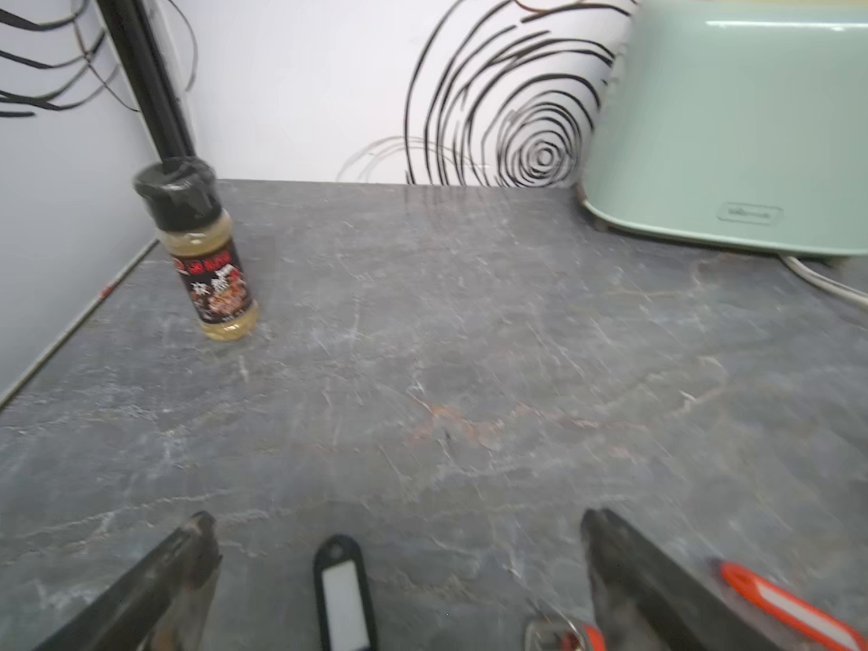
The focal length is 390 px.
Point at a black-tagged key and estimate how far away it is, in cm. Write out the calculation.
Location: (343, 594)
Edge pixels: (315, 597), (369, 591)
Apparent span = √((369 - 315)² + (597 - 591)²) = 54 px
Actual span ≈ 2.2 cm
Distance = focal length × actual span / apparent span = 390 × 2.2 / 54 = 15.9 cm
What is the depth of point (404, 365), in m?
0.252
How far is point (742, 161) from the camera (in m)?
0.274
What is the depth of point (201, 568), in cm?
8.7
